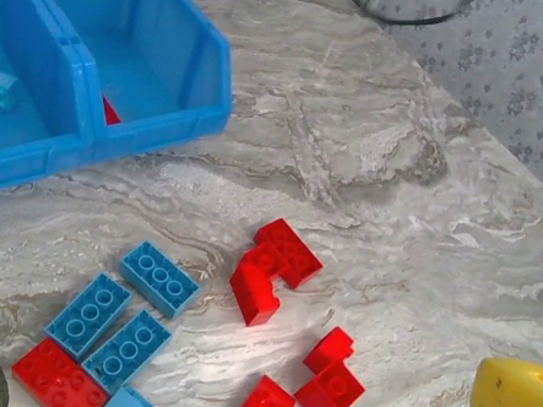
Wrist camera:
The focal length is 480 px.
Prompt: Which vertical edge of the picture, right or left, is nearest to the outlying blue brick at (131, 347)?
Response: left

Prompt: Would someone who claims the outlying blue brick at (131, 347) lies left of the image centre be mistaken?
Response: no

